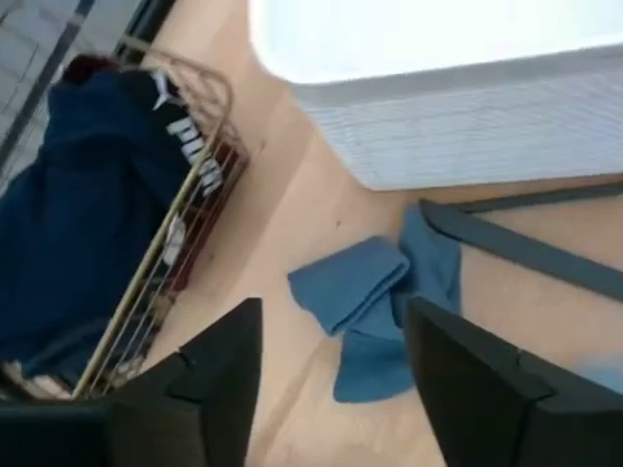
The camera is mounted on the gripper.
The lateral shift required before the jaws line up with the navy garment at pixel column 55, row 247 is 17.2 cm left.
The fingertips would draw even with the navy garment at pixel column 55, row 247 after a forward move of 16.9 cm.
The white bin at pixel column 496, row 91 has a depth from the camera of 15.8 cm.
Lining my fingers up with the crumpled blue cloth at pixel column 373, row 305 takes a sideways move of 4.7 cm right.
Aligning the claw with the white bin at pixel column 496, row 91 in the gripper's frame takes 6.7 cm right and 5.4 cm up.
In camera coordinates, the crumpled blue cloth at pixel column 373, row 305 has a depth of 29.6 cm.
